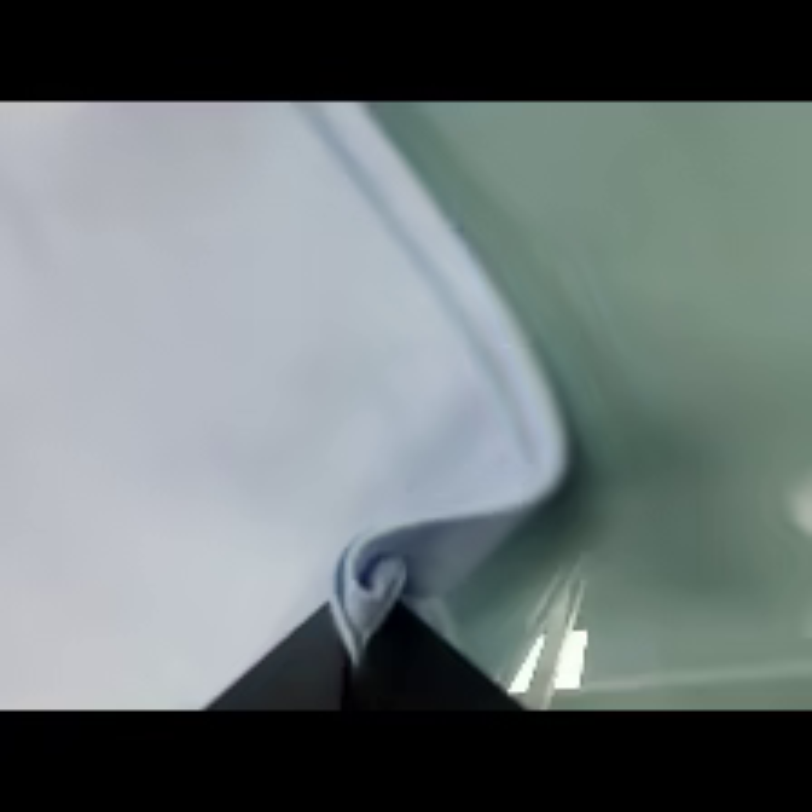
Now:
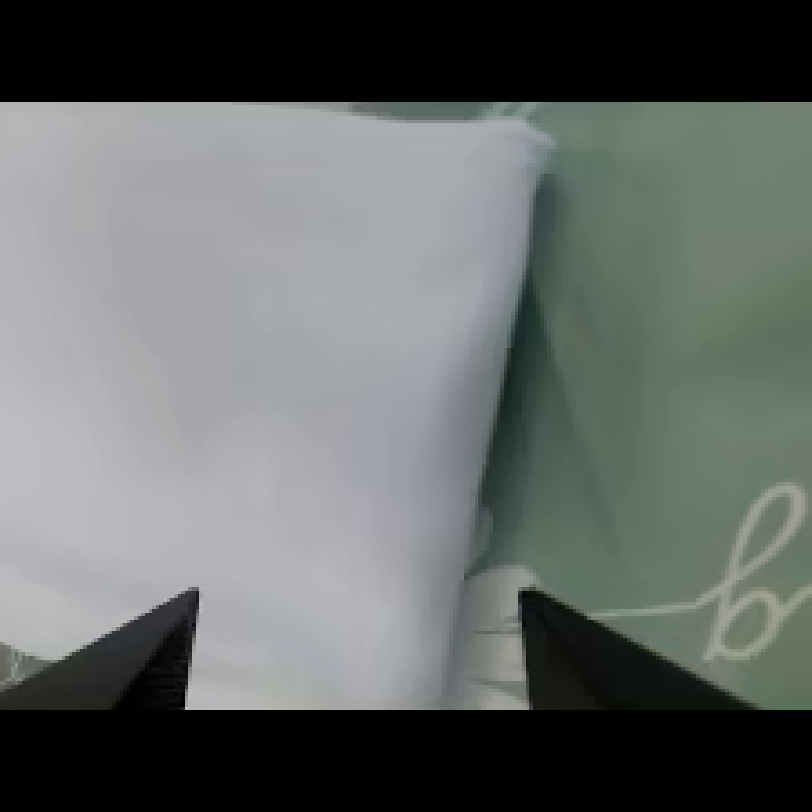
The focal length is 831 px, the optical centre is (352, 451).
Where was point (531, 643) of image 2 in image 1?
on the gripper
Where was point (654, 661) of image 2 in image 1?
on the gripper
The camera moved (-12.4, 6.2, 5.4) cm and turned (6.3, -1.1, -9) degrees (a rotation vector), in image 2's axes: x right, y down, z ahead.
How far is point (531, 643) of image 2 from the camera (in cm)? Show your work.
Match in image 1: it moves with the camera, so can't triangulate
Depth by eye ≈ 18.9 cm
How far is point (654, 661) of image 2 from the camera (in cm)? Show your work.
Match in image 1: it moves with the camera, so can't triangulate
Depth by eye ≈ 15.1 cm
